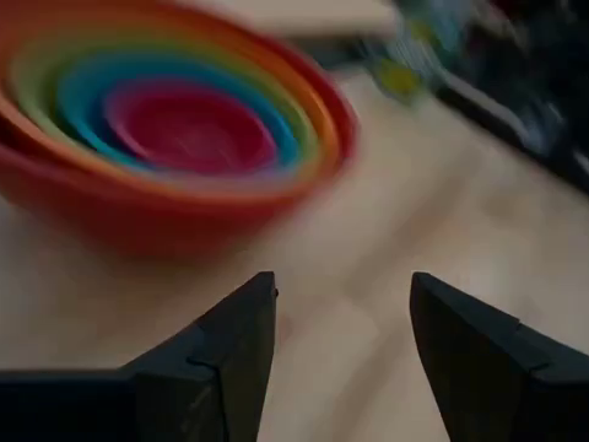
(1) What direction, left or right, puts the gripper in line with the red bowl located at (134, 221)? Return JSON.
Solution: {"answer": "left"}
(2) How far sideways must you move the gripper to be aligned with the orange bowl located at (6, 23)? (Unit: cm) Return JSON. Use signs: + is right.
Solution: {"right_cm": -19.8}
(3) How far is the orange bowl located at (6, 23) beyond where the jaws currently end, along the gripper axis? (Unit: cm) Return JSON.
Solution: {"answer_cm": 16.8}
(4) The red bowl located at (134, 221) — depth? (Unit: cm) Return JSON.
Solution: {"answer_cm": 18.1}
